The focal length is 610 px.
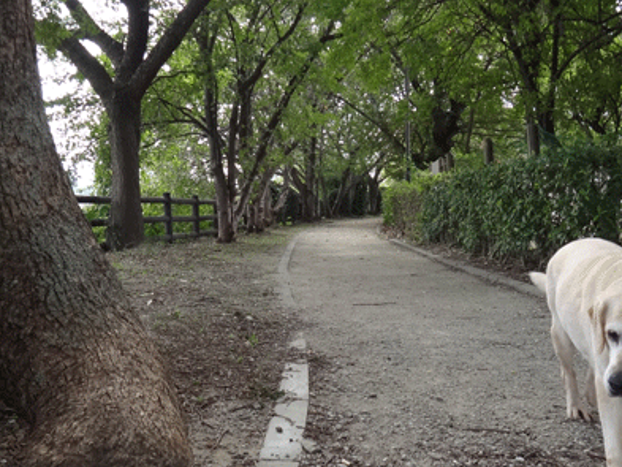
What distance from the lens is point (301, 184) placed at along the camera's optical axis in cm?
3865

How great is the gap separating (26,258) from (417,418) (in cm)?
237

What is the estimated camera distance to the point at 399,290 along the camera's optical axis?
8602 mm

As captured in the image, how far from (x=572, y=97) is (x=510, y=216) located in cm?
278

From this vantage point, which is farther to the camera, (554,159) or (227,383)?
(554,159)

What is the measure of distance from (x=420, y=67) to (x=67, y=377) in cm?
1156

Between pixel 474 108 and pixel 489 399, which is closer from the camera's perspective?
pixel 489 399

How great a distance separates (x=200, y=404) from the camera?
3614 mm

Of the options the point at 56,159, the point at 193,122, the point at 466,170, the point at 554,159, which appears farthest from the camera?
the point at 193,122

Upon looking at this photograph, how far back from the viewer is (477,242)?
11.8 m

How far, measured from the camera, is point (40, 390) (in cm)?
270

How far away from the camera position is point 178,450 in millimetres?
2750

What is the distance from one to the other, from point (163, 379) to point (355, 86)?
30.6 meters

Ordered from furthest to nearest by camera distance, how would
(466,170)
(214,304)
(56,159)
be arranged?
(466,170) → (214,304) → (56,159)

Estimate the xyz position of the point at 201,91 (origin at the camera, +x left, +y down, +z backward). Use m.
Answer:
(3.08, -4.01, -16.84)

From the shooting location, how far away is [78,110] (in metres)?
16.9

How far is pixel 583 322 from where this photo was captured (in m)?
3.14

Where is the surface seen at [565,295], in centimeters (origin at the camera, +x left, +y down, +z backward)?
(-137, 33, -346)

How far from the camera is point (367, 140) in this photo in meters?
36.2

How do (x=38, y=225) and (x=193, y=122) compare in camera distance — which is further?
(x=193, y=122)

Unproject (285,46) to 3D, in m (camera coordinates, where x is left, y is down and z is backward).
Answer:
(0.69, -4.95, -16.07)

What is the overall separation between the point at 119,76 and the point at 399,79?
15.3 meters

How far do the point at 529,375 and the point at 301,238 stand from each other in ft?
55.7
